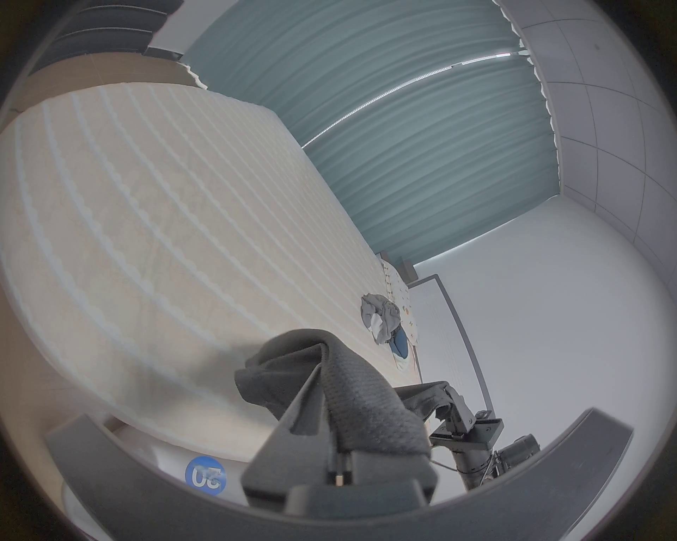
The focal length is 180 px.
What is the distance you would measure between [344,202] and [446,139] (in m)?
1.095

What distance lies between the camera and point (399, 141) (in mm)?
1280

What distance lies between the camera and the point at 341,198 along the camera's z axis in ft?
5.369

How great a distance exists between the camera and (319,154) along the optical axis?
139.5 centimetres

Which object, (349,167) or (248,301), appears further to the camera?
(349,167)

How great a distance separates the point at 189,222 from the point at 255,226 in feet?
0.549

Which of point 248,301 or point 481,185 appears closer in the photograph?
point 248,301

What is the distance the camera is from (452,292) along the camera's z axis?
1.513 m

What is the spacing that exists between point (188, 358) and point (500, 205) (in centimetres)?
249.7

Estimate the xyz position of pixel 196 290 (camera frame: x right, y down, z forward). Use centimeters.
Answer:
(-21.9, 3.3, 24.1)

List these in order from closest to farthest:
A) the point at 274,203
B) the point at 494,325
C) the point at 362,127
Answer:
1. the point at 274,203
2. the point at 494,325
3. the point at 362,127

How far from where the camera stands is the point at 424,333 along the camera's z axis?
1387 millimetres

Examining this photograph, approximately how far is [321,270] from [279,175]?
0.412 meters

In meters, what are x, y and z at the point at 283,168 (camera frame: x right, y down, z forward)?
(-0.234, -0.440, 0.711)

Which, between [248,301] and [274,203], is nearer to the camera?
[248,301]

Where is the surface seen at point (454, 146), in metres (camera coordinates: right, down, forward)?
(1.021, -1.081, 1.234)

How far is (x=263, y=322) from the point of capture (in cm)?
33.3

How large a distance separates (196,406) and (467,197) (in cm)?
218.6

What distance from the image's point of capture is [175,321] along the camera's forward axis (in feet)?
0.633

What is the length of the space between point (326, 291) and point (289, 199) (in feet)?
1.188

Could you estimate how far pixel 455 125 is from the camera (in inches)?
44.09

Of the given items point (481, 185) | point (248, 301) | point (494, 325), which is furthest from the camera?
point (481, 185)

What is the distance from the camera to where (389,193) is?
1.577 meters
